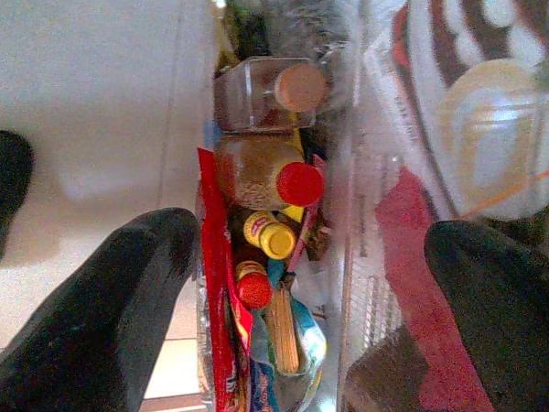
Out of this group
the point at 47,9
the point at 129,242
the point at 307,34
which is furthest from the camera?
the point at 47,9

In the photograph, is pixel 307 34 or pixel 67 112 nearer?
pixel 307 34

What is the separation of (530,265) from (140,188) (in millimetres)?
596

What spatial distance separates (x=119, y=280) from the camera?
0.208 feet

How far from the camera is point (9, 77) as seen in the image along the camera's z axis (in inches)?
20.32

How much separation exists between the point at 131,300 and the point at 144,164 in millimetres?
573

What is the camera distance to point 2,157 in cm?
52.5

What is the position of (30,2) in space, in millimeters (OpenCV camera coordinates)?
(-333, -279, 504)

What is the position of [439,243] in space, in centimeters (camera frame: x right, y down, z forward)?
(4.2, 0.9, 9.4)

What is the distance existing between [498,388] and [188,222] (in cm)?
7.7

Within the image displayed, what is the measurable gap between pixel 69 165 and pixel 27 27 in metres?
0.195

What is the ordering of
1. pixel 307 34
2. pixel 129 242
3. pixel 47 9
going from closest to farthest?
pixel 129 242 → pixel 307 34 → pixel 47 9

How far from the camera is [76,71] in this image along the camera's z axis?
54.0 cm

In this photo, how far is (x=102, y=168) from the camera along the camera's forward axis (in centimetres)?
57.8

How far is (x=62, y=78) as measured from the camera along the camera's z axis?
0.537 m

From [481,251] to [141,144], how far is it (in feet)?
1.910

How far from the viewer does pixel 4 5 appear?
496 millimetres

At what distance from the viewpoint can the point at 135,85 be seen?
0.570 meters

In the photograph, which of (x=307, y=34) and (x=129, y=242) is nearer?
(x=129, y=242)

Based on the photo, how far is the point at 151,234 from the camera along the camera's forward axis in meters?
0.075

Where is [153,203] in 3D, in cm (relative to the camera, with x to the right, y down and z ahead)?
(-20.1, -0.4, 61.7)

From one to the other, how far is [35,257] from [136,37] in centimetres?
36.9

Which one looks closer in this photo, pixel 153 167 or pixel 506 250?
pixel 506 250
